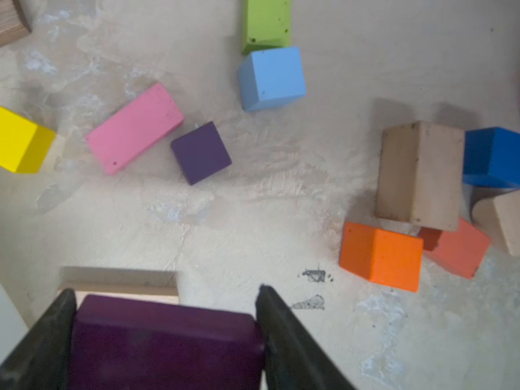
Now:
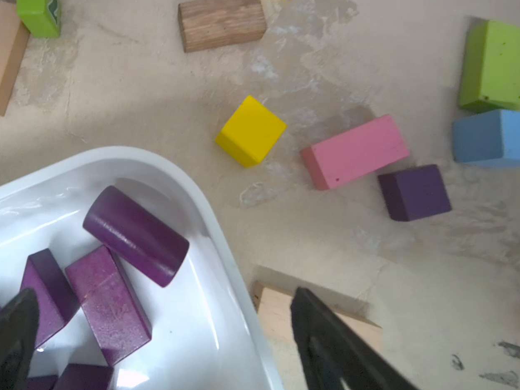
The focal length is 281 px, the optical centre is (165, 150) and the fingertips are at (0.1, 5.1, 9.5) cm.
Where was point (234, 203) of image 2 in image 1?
[30, 212]
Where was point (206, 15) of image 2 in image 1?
out of view
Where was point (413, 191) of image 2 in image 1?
[192, 154]
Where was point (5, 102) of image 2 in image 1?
out of view
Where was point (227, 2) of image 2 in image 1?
out of view
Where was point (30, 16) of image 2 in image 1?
out of view
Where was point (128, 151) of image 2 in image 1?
out of view
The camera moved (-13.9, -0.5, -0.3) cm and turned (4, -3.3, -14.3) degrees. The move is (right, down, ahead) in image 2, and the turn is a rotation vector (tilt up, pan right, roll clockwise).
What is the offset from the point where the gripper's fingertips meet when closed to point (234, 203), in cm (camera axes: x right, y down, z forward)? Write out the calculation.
Same point in image 1: (30, 212)
Lens distortion: small
Corrected for the turn = (30, 212) rotated by (-4, 3.3, 14.3) degrees = (34, 198)
Shift in x = 34 - 234 = -200 px
Pixels from centre = 34 - 165 = -131 px
Depth = (focal length * move right - pixels from centre * move ahead) / shift = (281 * (-13.9) - (-131) * (-0.3)) / (-200) = (-3905.9 - 39.3) / (-200) = -3945.2 / (-200) = 19.7 cm
Right of the camera ≈ 4.8 cm
Down from the camera ≈ 3.5 cm
Offset = (right, down, depth) - fingertips = (4.8, 3.5, 19.7) - (0.1, 5.1, 9.5) = (4.7, -1.6, 10.2) cm
Between the fingers? no
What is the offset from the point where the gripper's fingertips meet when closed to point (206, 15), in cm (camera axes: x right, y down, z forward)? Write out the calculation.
Same point in image 1: out of view, so can't triangulate
Estimated depth ≈ 20.4 cm
Right of the camera ≈ 2.9 cm
Down from the camera ≈ -9.2 cm
Offset = (right, down, depth) - fingertips = (2.9, -9.2, 20.4) - (0.1, 5.1, 9.5) = (2.8, -14.3, 10.9) cm
Between the fingers? no
